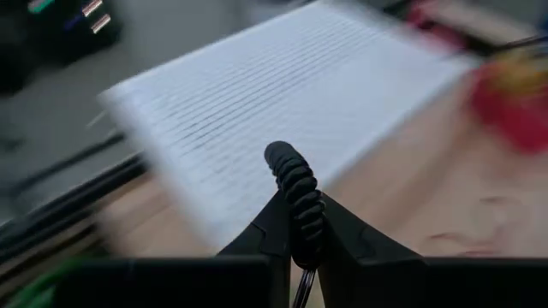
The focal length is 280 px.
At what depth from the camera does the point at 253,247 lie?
63 millimetres

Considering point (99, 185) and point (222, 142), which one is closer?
point (222, 142)

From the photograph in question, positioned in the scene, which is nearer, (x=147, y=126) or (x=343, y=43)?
(x=147, y=126)

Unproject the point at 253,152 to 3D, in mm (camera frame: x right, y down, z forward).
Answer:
(-19, -3, 230)

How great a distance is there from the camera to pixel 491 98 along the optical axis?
1.351 ft

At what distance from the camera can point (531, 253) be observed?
0.31 meters

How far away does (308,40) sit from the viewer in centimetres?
33.8

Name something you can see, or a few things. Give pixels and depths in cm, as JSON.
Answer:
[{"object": "coil", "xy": [305, 227], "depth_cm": 8.0}]

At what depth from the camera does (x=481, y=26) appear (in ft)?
2.06

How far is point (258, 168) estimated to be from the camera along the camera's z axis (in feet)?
0.72

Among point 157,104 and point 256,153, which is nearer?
point 256,153

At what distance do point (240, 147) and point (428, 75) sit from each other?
217mm

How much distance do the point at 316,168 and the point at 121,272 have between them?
0.630ft

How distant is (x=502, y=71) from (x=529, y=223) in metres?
0.22

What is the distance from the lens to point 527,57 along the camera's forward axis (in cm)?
38.2

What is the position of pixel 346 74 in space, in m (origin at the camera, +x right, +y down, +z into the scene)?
(0.075, -0.089, 0.298)

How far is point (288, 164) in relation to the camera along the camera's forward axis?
7.8cm

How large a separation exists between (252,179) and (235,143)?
4.0cm
